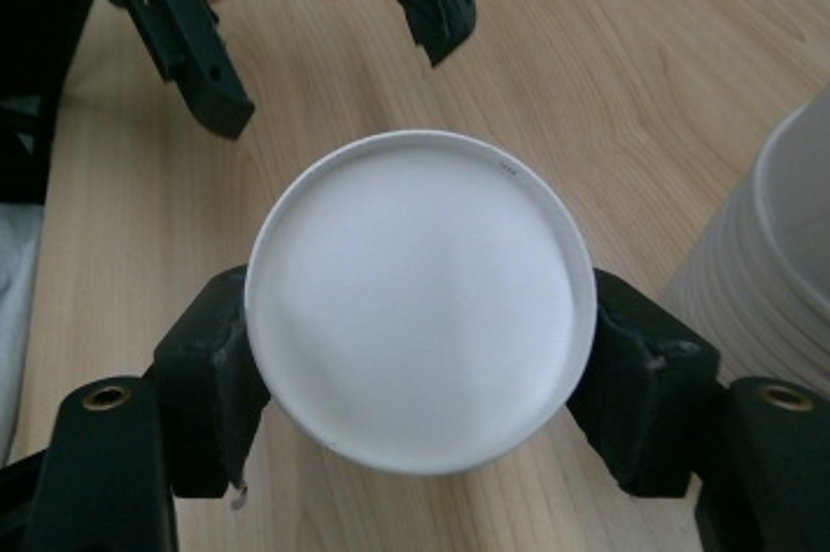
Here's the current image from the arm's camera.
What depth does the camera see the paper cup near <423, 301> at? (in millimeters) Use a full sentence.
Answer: From the lens, the paper cup near <423, 301> is about 81 mm away.
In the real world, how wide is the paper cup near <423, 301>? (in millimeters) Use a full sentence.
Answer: Edge to edge, the paper cup near <423, 301> spans 54 mm.
